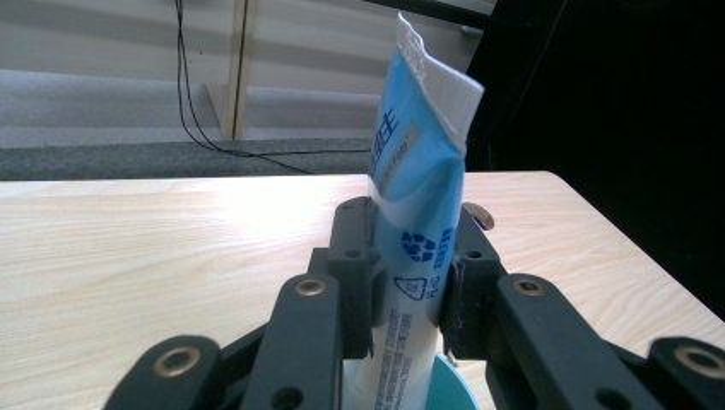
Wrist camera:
What's the distance to the surface at (x=329, y=349) from the camera position? Answer in a sentence. From the lens, the surface at (x=329, y=349) is about 5.6 cm away.
What's the distance to the tube at pixel (x=416, y=248) from the camera position? Answer in a sentence. From the lens, the tube at pixel (x=416, y=248) is about 7.6 cm away.
What's the distance to the cup at pixel (x=453, y=385) from the camera position? Answer in a sentence. From the lens, the cup at pixel (x=453, y=385) is about 17.8 cm away.
